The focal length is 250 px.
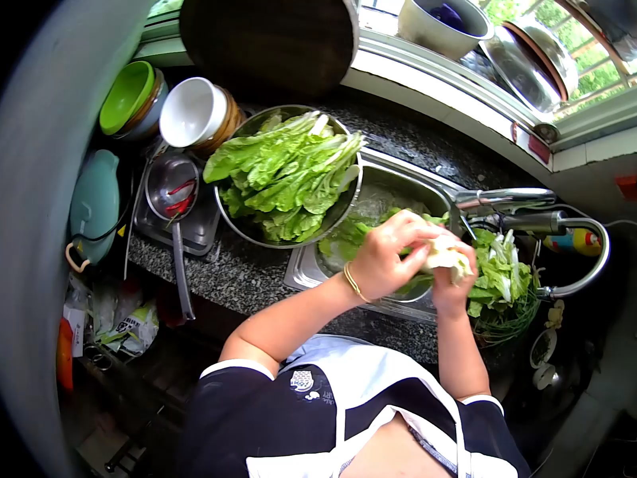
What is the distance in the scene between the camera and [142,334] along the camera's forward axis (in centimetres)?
80.1

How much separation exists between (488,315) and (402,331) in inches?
9.24

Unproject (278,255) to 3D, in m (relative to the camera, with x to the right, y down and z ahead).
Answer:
(-0.093, 0.037, 0.564)

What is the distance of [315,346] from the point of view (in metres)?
0.473

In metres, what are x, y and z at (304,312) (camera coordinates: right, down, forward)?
(-0.019, 0.094, 0.306)

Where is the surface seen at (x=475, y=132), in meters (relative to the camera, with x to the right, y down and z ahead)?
(0.346, -0.248, 0.436)

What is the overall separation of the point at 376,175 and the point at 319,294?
47.8 cm

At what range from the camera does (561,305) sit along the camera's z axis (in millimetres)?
522

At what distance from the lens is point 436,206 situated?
0.657m

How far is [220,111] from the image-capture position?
0.402 m

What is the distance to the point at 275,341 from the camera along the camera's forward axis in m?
0.313

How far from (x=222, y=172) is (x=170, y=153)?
199 mm

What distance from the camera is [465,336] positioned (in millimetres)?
308

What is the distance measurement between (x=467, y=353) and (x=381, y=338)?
27.2 centimetres

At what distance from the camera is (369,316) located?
55.5cm

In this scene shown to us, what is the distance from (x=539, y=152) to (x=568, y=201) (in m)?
0.223

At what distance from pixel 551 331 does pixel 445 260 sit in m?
0.778

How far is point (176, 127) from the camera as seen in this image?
42.8cm
